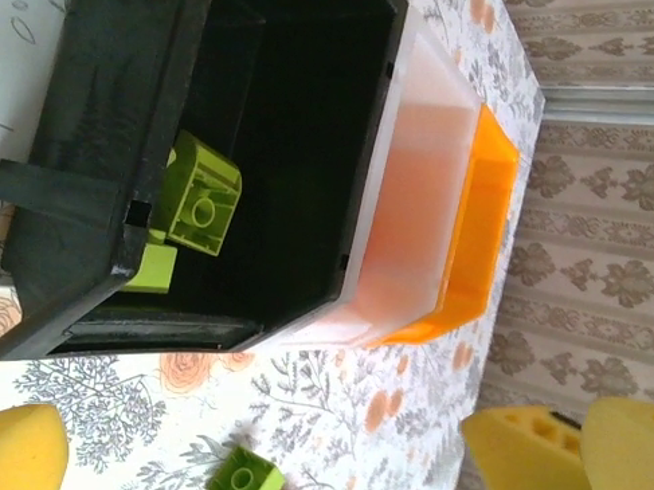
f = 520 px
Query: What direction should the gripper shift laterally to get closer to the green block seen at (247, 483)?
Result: Left.
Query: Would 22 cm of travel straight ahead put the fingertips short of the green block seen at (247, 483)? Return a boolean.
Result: False
